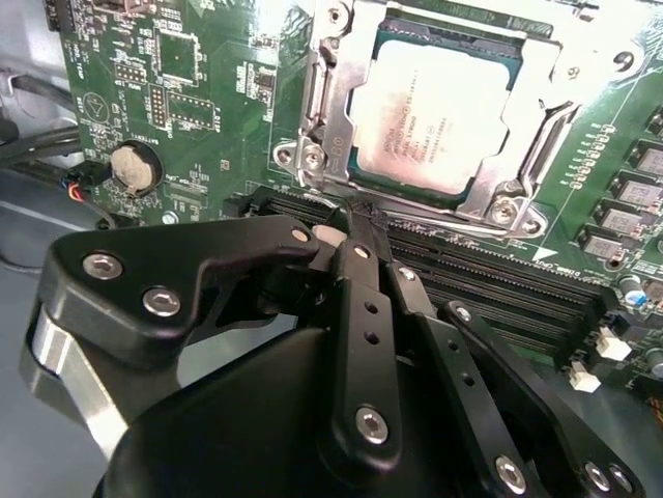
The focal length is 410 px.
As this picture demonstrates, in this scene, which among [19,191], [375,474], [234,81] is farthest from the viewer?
[19,191]

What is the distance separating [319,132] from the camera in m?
0.144

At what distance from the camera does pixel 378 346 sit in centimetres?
8.1

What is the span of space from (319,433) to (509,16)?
117 millimetres

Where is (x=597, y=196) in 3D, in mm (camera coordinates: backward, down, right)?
(-134, -17, 88)

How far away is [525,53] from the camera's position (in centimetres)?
11.4

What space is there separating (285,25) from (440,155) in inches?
2.58

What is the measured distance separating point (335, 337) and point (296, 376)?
11mm

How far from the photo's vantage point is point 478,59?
117 mm

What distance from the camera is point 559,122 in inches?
4.81

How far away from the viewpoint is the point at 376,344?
8.1 cm

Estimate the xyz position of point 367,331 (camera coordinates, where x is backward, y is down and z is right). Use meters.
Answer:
(-0.084, 0.017, 0.008)

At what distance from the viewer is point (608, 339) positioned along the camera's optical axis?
14.4cm

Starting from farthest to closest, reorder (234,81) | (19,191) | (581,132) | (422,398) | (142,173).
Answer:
(19,191)
(142,173)
(234,81)
(581,132)
(422,398)

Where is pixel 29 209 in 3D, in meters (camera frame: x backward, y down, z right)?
(-0.208, -0.019, -0.153)

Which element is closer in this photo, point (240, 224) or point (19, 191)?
point (240, 224)

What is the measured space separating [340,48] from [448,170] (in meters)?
0.052

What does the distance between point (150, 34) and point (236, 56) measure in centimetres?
3.4

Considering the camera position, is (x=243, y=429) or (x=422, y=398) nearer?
(x=243, y=429)

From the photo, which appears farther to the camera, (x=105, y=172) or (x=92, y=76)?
(x=105, y=172)

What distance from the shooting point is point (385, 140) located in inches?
5.36

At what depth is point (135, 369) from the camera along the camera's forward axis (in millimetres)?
68
